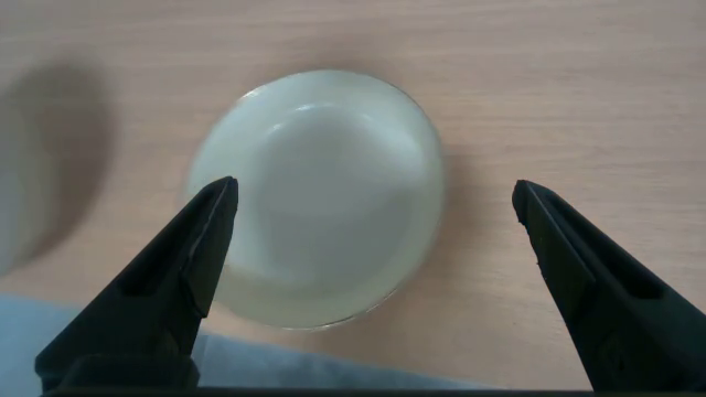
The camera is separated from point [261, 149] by 8 inches.
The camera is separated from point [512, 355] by 6 inches.
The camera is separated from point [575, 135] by 7 inches.
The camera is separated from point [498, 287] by 6 inches.
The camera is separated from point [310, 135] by 8 inches.
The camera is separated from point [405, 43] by 8 inches.
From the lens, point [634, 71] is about 7 inches away.
